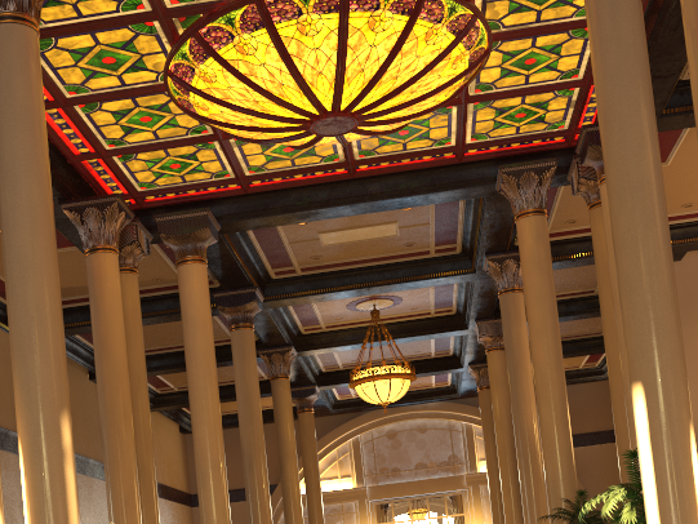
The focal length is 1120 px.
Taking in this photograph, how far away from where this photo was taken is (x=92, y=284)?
40.9ft

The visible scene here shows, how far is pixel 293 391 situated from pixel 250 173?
11.7 metres

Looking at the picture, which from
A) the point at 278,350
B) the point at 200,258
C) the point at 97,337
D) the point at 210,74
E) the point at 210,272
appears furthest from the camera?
the point at 278,350

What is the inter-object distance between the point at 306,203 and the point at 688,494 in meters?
7.82

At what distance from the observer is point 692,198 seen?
1613cm

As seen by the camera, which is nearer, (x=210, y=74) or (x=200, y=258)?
(x=210, y=74)

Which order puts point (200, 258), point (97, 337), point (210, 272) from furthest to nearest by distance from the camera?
point (210, 272), point (200, 258), point (97, 337)

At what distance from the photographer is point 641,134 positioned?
24.1 feet

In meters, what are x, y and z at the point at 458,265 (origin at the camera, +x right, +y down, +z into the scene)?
(1.64, 0.07, 17.34)

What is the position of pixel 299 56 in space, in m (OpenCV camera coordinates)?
(-0.44, -1.65, 9.89)

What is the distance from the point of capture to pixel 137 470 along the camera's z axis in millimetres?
12045

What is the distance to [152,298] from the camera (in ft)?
57.4

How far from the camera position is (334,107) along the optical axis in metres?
10.4

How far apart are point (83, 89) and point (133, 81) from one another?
1.55 feet

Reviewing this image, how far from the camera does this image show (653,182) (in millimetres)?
7277

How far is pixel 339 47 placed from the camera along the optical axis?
32.2ft

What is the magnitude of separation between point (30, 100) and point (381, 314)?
1300 cm

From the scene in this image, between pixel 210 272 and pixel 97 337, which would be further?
pixel 210 272

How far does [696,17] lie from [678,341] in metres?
2.62

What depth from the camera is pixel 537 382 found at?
1267 cm

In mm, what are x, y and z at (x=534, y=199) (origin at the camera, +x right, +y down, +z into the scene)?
(2079, -674, 13156)

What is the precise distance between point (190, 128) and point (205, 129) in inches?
6.5

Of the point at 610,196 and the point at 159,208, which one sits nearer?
the point at 610,196
